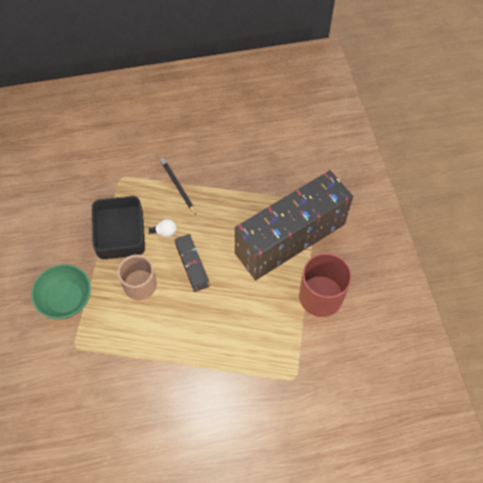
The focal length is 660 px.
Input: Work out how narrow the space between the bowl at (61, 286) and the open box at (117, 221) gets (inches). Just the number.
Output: 1.5
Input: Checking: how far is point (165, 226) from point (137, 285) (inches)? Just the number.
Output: 4.1
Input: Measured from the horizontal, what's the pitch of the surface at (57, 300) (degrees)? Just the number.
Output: 0
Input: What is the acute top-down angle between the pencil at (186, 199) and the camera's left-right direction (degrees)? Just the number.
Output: 61
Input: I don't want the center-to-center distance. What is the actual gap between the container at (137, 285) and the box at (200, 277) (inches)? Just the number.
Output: 1.9
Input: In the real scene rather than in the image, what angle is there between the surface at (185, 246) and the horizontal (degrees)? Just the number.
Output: 0
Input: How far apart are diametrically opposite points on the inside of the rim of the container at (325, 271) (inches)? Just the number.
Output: 2.7
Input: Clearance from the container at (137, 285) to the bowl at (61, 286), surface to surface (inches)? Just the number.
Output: 1.8
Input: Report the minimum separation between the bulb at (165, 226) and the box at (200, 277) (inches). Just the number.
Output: 0.6
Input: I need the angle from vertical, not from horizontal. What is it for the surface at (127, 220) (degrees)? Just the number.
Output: 90
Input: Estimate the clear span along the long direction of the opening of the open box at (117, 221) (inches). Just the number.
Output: 3.5
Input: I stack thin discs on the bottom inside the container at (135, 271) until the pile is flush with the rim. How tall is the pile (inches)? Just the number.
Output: 1.9
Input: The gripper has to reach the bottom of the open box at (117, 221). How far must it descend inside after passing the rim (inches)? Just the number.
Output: 1.1
